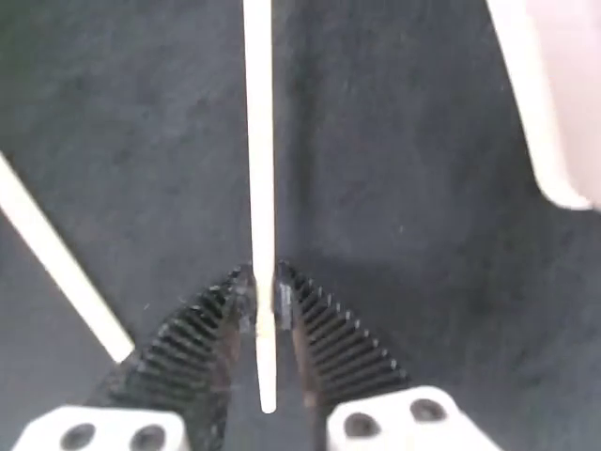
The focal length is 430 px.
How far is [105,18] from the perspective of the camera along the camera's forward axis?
0.11 meters

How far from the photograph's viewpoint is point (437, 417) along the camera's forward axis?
77 mm

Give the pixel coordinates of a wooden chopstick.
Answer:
(257, 141)

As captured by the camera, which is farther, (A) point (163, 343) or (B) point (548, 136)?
(B) point (548, 136)

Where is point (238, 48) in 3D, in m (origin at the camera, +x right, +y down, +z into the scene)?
(-0.015, -0.046, 0.115)

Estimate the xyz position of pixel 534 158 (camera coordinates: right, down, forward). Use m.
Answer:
(0.074, -0.019, 0.132)

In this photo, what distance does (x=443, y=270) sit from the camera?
14.7 centimetres

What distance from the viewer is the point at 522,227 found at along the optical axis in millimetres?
143

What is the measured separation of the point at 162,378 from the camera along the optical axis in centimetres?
8.6

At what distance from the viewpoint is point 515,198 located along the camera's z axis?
13.8cm

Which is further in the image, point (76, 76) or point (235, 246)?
point (235, 246)

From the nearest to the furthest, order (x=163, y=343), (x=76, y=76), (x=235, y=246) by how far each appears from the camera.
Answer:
1. (x=163, y=343)
2. (x=76, y=76)
3. (x=235, y=246)

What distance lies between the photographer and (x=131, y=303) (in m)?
0.14

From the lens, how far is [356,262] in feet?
0.47

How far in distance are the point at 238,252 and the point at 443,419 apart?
0.268 ft

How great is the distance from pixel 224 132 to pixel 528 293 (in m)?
0.12

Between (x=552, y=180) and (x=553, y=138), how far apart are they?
0.049ft

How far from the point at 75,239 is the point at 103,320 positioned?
30mm
